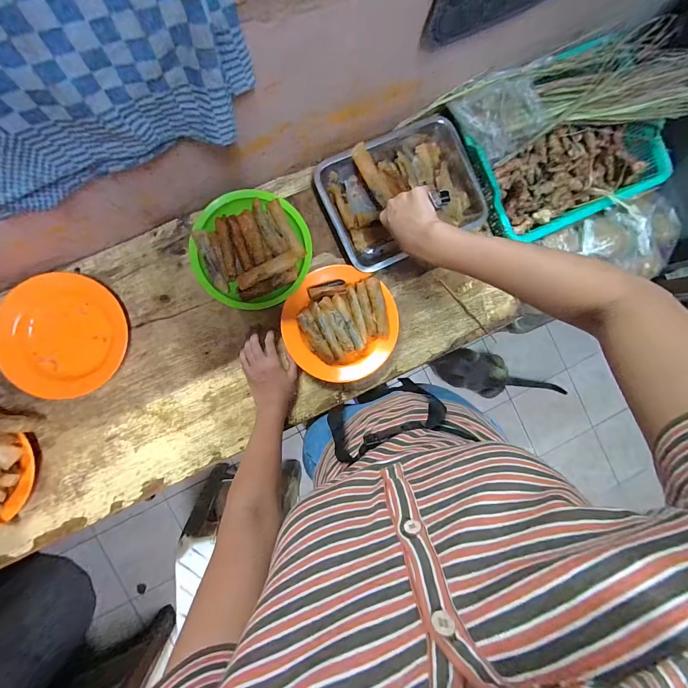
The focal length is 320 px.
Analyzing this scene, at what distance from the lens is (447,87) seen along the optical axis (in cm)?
58.6

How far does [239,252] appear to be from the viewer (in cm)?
56.9

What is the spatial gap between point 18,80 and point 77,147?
0.08 m

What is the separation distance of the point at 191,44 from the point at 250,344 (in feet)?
1.30

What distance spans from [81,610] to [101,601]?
0.191ft

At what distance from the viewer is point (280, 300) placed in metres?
0.59

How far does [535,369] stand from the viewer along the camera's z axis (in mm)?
1386

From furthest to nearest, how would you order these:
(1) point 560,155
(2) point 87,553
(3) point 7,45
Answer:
(2) point 87,553, (1) point 560,155, (3) point 7,45

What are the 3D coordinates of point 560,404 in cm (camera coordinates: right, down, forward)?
(87.0, 24.4, 129.8)

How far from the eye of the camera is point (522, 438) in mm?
1393

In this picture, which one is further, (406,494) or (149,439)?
(149,439)

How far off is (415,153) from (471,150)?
0.344 ft

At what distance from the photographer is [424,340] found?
639 millimetres

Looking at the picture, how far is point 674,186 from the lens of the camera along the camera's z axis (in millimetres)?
752

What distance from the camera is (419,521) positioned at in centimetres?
21.7

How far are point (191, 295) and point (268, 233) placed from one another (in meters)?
0.19

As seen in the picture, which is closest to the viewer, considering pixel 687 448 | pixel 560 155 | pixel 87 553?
pixel 687 448

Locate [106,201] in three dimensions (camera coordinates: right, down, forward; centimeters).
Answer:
(-34.6, -20.9, 47.2)

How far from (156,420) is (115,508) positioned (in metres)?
0.17

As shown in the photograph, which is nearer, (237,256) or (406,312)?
(237,256)

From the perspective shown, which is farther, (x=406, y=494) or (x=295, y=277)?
(x=295, y=277)

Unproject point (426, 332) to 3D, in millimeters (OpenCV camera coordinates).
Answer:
(164, -24, 640)

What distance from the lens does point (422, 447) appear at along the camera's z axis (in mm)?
331
